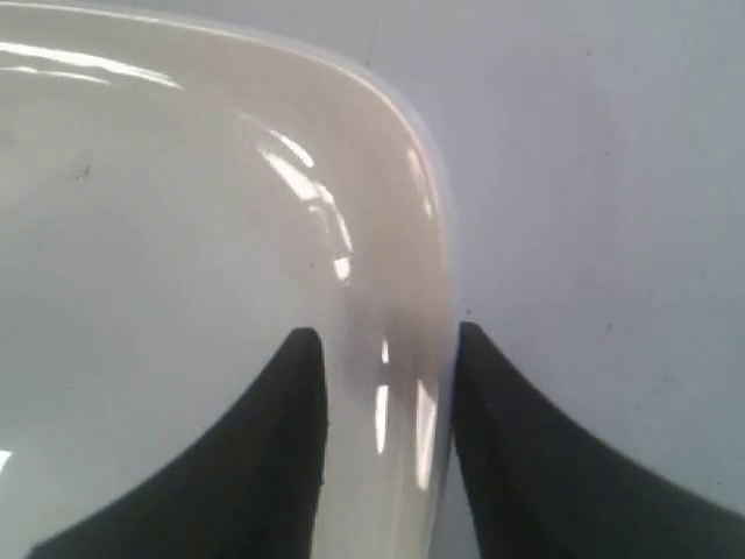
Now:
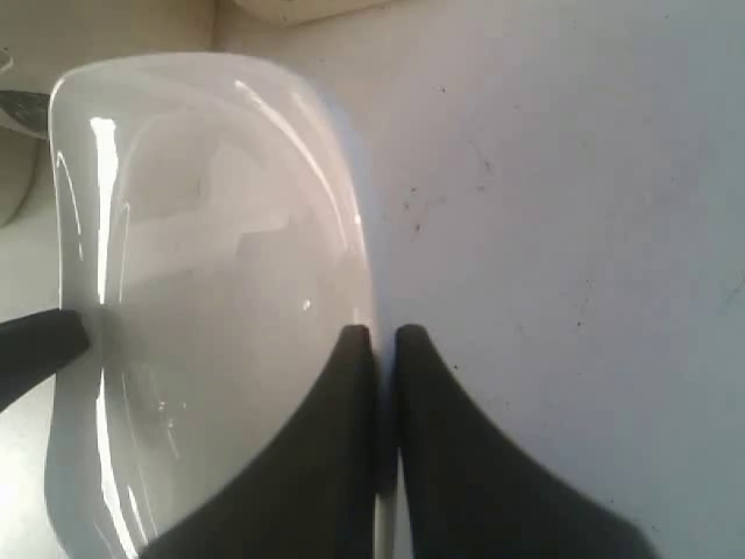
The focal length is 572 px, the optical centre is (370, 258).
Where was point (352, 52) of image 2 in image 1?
out of view
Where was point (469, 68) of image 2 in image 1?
out of view
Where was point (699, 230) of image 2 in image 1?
out of view
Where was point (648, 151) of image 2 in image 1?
out of view
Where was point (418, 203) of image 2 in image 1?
out of view
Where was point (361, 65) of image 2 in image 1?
out of view
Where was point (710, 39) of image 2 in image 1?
out of view
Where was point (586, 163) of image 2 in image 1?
out of view
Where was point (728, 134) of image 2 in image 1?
out of view
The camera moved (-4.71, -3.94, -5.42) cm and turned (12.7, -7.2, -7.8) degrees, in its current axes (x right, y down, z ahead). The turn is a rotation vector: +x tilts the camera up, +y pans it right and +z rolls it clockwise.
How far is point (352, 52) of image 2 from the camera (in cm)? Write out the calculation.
Same point in image 1: out of view, so can't triangulate
Estimated depth: about 31.9 cm
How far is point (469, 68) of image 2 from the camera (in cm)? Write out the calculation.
Same point in image 1: out of view, so can't triangulate
Estimated depth: about 27.7 cm
